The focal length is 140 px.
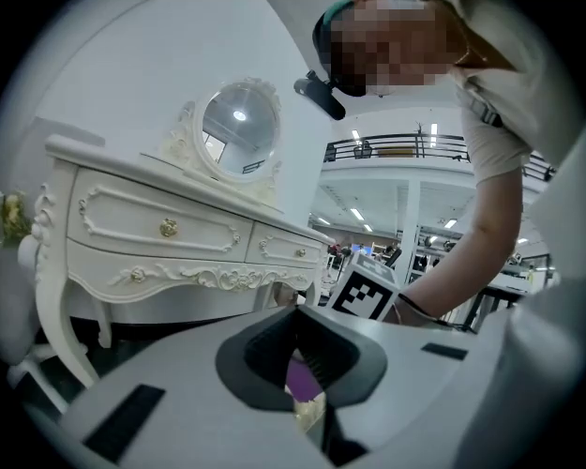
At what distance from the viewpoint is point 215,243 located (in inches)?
11.73

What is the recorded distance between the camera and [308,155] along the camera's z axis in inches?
43.04

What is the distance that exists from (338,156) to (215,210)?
4103 millimetres

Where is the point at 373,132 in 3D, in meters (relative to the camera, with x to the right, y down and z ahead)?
(2.445, -3.084, 3.411)

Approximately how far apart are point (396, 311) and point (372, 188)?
12.074ft

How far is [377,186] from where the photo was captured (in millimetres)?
2904

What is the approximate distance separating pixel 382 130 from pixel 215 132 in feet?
15.697

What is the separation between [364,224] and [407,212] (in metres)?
3.361

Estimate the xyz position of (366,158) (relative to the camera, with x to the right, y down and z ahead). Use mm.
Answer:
(1589, -1642, 2671)

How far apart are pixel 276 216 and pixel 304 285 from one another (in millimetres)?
322

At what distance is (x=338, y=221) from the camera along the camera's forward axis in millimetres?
5713

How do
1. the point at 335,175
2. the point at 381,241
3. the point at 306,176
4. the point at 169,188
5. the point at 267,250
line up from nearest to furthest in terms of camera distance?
the point at 169,188 < the point at 267,250 < the point at 306,176 < the point at 335,175 < the point at 381,241

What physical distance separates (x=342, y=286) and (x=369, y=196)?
432.4 centimetres

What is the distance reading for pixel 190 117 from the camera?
0.433 meters

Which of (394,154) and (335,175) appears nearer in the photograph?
(394,154)

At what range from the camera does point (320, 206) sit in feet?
17.068

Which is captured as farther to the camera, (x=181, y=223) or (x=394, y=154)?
(x=394, y=154)

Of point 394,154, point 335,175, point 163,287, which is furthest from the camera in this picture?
point 335,175

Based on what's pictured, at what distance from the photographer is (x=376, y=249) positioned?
552.4cm

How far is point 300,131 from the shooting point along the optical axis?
3.135 ft

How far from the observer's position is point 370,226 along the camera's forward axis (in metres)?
5.350

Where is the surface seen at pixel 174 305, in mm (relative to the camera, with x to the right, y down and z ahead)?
(-598, 360, 548)
